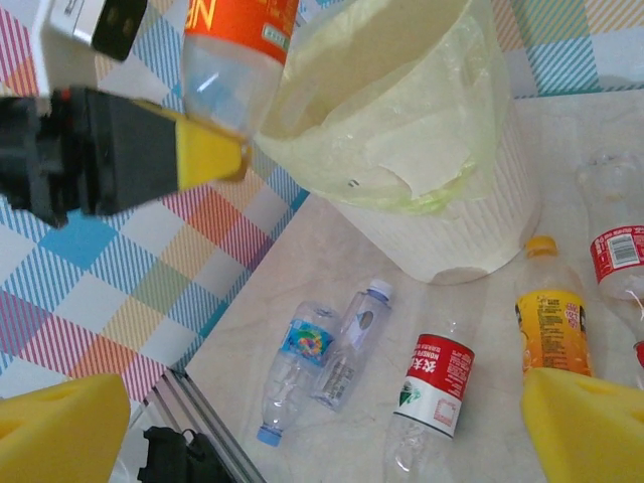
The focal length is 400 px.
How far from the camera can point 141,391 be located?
79.8 centimetres

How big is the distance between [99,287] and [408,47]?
0.643 meters

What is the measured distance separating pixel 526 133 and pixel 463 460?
0.469 m

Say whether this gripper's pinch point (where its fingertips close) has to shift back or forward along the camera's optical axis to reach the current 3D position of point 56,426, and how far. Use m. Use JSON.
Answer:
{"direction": "back", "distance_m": 0.022}

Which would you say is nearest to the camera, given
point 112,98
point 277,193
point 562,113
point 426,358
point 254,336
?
point 112,98

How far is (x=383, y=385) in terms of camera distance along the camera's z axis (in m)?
0.503

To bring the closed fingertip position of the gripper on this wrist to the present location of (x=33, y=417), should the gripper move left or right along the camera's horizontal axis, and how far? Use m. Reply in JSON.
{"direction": "left", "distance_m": 0.052}

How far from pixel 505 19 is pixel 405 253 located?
391mm

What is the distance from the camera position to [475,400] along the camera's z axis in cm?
42.6

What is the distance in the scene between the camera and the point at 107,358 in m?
0.743

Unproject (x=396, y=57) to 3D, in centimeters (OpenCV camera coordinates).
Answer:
(10.6, -24.5, 52.1)

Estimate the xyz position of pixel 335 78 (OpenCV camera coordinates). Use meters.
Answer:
(0.025, -0.222, 0.533)

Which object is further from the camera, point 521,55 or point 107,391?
point 521,55

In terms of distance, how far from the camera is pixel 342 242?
28.13 inches

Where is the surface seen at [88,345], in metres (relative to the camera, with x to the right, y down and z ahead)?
(-0.419, 0.188, 0.717)

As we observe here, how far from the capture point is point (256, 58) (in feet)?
0.684

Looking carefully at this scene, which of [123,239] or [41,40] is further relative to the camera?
[123,239]

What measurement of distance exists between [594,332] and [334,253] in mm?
409

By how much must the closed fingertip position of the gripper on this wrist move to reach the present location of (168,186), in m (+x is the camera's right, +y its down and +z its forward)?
(-0.078, -0.064, 0.111)

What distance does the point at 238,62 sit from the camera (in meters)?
0.207

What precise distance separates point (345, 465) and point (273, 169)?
610mm

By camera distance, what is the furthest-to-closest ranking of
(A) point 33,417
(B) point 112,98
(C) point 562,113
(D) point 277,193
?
(D) point 277,193 → (C) point 562,113 → (B) point 112,98 → (A) point 33,417

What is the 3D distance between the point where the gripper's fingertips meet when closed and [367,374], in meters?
0.460

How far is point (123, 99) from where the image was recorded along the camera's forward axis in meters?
0.194

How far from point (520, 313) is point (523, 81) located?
0.429 m

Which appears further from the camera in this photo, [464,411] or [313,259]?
[313,259]

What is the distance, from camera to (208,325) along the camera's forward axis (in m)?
0.862
